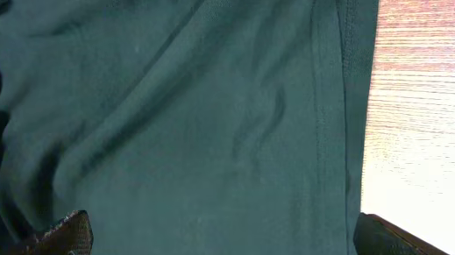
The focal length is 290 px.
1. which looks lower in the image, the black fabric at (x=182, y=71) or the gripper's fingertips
the gripper's fingertips
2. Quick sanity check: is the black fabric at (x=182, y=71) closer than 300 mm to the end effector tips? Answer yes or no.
yes
